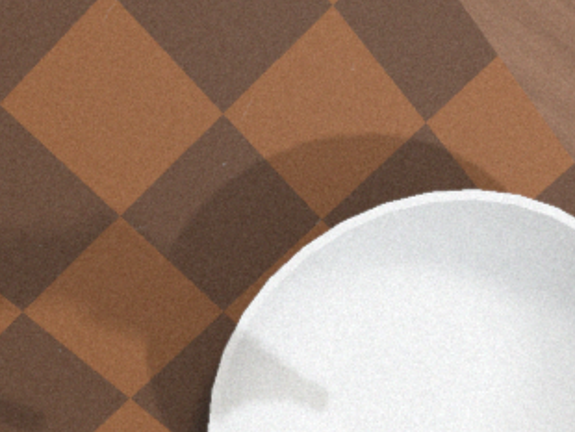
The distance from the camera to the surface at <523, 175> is 22 cm.
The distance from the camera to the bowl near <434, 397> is 24 cm.
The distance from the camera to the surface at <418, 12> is 21 cm.
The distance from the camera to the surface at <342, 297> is 22 cm.
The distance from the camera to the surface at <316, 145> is 22 cm.
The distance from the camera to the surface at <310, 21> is 21 cm.
